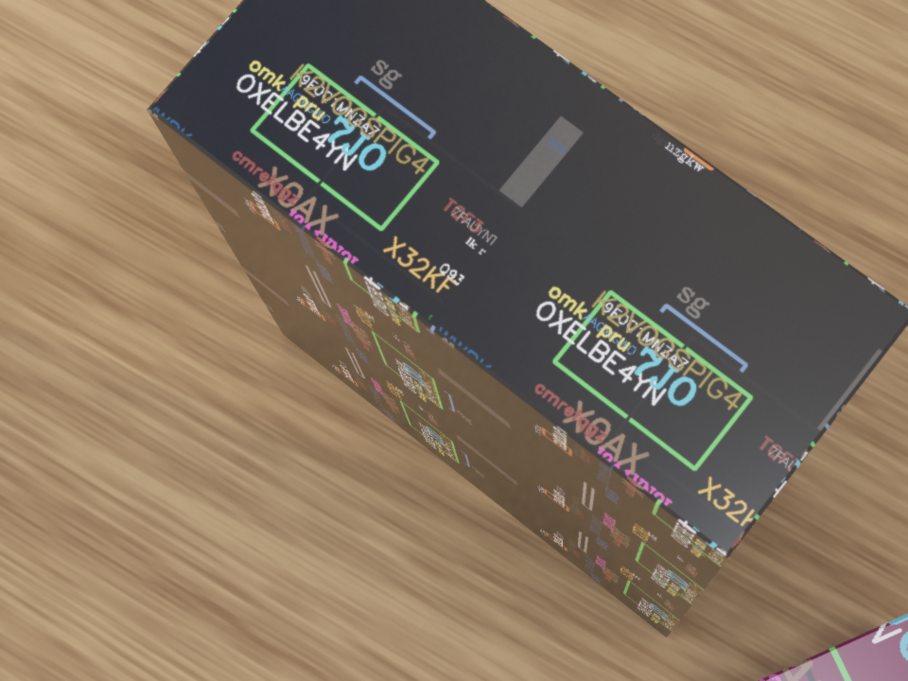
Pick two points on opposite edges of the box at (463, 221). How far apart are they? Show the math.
Physical span ≈ 15.0 cm
Edges: (216, 30), (790, 474)
Apparent span = sqrt((790 - 216)^2 + (474 - 30)^2) = 726 px
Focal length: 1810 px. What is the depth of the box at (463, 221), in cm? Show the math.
Distance = focal length * physical span / apparent span = 1810 * 15.0 / 726 = 37.4 cm
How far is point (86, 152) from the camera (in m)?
0.590
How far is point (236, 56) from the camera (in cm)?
38.0
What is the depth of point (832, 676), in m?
0.448
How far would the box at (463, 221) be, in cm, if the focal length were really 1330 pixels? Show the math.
Distance = focal length * physical span / apparent span = 1330 * 15.0 / 726 = 27.5 cm
